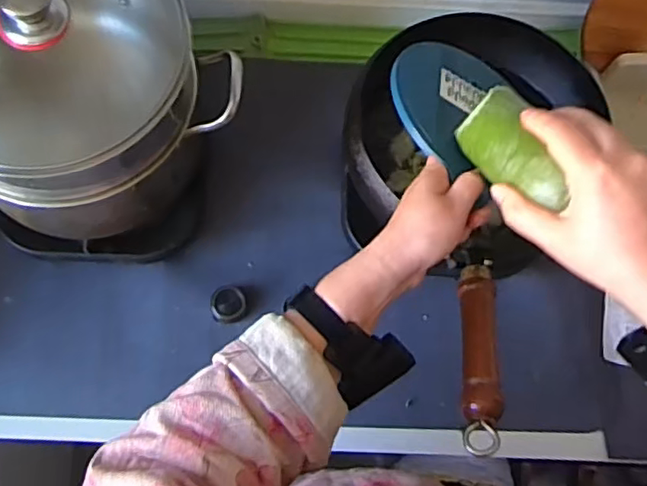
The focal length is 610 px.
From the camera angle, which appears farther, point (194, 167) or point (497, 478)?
point (497, 478)

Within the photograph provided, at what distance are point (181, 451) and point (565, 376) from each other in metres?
0.516

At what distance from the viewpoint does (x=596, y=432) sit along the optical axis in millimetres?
746

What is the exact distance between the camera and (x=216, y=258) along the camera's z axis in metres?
0.734

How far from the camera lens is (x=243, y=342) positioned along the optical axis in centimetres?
45.4

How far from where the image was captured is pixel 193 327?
0.694 meters

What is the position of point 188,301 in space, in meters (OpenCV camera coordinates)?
(-0.158, 0.069, 0.698)

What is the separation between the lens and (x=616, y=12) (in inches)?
31.03

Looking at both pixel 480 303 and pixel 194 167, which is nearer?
pixel 480 303

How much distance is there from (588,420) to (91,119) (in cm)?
66.0

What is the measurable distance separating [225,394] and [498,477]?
1.249m

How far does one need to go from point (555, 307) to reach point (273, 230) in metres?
0.352

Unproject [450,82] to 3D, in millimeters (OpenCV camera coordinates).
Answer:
(117, -149, 586)

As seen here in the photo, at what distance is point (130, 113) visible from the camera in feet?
2.061

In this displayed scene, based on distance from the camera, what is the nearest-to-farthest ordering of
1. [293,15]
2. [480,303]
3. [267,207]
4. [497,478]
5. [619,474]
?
[480,303]
[267,207]
[293,15]
[619,474]
[497,478]

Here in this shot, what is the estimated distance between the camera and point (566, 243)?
1.389ft

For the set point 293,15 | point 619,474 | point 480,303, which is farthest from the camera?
point 619,474

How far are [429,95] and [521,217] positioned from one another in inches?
6.65

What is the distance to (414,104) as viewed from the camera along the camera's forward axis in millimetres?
540

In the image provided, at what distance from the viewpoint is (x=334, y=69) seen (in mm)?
821

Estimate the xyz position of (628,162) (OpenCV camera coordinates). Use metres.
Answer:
(0.189, -0.050, 0.401)

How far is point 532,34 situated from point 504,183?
1.055 ft

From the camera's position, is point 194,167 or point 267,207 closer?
point 194,167
